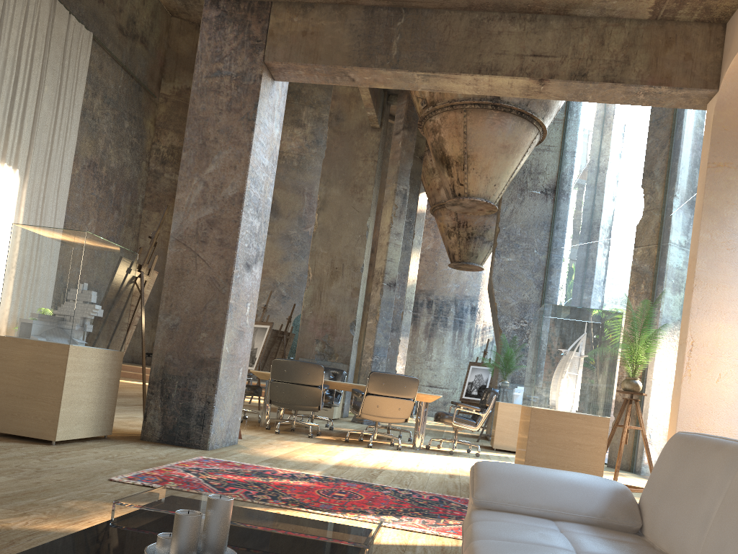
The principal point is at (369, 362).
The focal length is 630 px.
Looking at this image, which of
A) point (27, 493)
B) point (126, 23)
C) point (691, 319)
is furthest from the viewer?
point (126, 23)

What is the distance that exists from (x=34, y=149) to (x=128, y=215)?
4677 mm

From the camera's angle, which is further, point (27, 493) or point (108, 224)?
point (108, 224)

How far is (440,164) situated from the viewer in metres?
9.72

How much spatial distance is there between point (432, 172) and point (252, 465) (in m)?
10.8

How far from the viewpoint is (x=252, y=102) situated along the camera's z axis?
538cm

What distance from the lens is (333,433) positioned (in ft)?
28.2

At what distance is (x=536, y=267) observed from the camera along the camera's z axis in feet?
37.2

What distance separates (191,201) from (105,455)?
7.51 ft

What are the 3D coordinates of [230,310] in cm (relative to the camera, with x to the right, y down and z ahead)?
(-117, -44, 538)

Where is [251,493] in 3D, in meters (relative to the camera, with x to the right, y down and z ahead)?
(-0.69, 0.76, 3.71)

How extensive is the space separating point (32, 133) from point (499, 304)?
11466 mm

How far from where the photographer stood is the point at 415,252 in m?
16.1

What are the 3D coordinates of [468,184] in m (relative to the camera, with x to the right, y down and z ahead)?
(1.49, -2.66, 9.46)

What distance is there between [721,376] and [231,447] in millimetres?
4055

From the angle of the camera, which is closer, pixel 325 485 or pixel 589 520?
pixel 589 520

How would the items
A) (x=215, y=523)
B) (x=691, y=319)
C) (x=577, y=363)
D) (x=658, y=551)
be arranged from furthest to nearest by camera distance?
(x=577, y=363)
(x=691, y=319)
(x=658, y=551)
(x=215, y=523)

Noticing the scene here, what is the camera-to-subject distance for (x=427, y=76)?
5255 mm

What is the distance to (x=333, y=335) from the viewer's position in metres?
12.3

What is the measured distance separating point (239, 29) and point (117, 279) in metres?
52.0

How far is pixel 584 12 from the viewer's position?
4.98 m

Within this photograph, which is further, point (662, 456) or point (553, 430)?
point (553, 430)

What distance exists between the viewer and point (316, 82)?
5.63 m
